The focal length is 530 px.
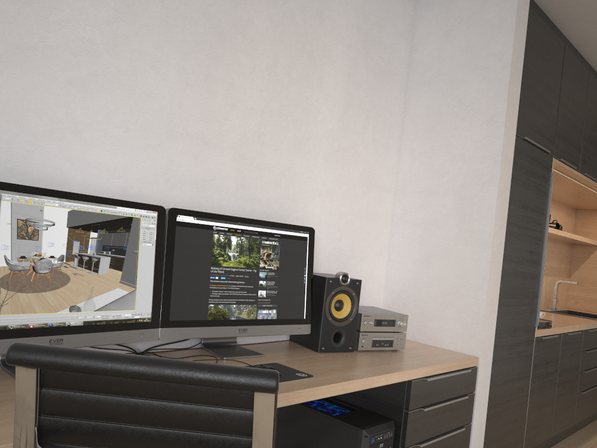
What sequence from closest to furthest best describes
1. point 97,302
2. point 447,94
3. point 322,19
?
1. point 97,302
2. point 322,19
3. point 447,94

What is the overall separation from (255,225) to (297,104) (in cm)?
66

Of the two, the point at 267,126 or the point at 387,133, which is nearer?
the point at 267,126

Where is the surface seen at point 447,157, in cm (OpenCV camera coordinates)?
(80, -36, 285)

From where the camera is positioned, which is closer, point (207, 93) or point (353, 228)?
point (207, 93)

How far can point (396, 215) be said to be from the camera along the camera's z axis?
303cm

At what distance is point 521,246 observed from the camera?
292cm

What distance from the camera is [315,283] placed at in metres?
2.35

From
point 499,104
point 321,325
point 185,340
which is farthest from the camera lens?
point 499,104

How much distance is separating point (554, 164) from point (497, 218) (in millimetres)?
937

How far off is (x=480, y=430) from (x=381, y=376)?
1017 mm

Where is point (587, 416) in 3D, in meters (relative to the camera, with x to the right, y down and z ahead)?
(2.24, 1.49, 4.10)

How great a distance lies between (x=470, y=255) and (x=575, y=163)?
1.36 meters

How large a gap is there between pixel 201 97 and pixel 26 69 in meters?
0.64

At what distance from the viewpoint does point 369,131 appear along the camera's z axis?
112 inches

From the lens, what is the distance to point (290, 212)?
2.44 metres

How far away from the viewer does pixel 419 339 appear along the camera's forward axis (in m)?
2.85

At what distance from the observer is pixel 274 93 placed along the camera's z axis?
232 cm

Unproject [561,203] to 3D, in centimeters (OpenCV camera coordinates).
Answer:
(255, -20, 513)

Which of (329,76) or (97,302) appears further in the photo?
(329,76)

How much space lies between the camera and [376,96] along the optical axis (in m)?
2.86

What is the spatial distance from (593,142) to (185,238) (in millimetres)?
3180

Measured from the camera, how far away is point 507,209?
2.74 m
